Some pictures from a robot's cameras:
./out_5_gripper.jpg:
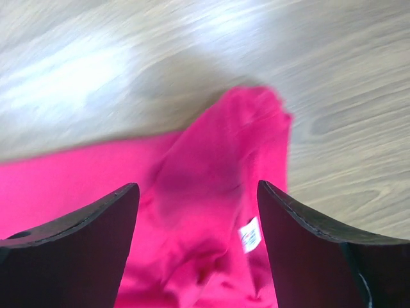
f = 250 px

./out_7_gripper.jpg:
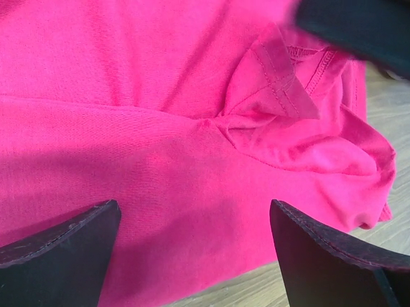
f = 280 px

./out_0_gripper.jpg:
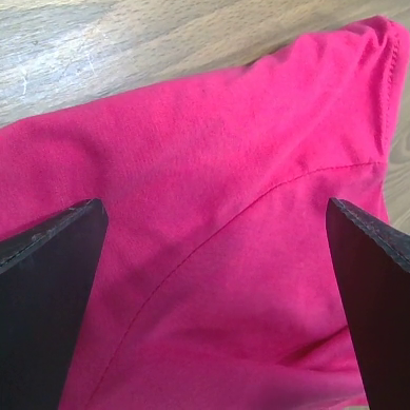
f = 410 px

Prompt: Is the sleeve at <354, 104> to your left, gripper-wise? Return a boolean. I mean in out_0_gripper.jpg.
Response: false

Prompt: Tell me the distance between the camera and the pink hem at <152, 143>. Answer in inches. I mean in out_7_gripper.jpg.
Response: 6.4 inches

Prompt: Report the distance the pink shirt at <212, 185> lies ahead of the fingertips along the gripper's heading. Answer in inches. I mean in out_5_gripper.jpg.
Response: 0.9 inches

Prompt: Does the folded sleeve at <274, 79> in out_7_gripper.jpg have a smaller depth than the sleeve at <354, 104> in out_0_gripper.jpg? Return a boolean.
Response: true

